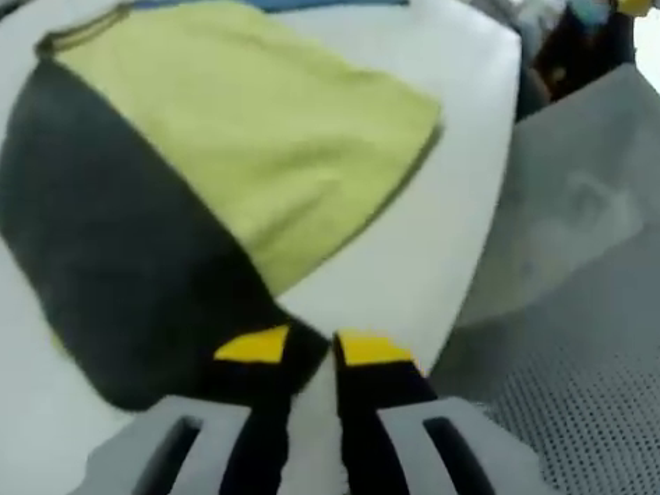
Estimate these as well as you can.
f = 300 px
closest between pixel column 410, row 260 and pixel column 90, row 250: pixel column 90, row 250
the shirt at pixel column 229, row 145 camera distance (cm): 16
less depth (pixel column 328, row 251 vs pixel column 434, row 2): pixel column 328, row 251
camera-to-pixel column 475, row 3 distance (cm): 140
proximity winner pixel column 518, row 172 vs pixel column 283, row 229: pixel column 283, row 229
